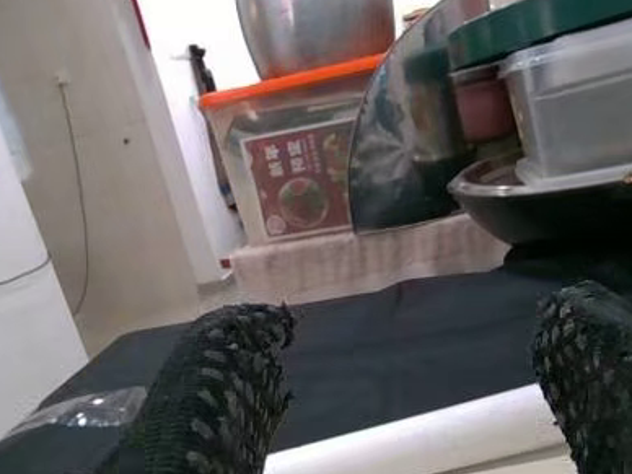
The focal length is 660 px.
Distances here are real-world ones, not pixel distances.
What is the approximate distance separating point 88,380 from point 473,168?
1.822 feet

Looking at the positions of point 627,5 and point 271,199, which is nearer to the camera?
point 627,5

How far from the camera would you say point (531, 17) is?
0.687m

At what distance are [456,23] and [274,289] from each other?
52.2cm

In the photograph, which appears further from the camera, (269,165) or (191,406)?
(269,165)

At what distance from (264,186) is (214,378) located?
3.473 ft

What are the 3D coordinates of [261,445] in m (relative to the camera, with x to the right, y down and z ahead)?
(-0.007, 0.026, 0.081)

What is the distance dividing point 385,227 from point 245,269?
10.08 inches

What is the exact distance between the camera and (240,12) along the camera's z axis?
114.7cm

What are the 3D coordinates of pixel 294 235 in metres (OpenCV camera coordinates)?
(-0.036, -0.002, 1.136)

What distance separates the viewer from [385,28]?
1116mm

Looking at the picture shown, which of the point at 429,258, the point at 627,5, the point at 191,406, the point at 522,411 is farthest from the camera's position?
the point at 429,258

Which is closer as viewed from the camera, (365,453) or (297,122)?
(365,453)

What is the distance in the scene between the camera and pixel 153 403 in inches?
2.86

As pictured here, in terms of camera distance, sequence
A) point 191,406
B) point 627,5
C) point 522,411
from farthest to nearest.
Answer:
1. point 627,5
2. point 522,411
3. point 191,406

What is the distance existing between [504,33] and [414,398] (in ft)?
1.426

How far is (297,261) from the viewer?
1.109 m

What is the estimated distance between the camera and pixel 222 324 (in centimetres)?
8.5

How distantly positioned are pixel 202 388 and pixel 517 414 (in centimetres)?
28.7

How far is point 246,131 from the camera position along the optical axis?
1111 mm

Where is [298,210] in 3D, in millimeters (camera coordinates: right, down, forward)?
(-27, -43, 1123)

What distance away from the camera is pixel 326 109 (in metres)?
1.070

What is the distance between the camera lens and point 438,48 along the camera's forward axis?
41.75 inches
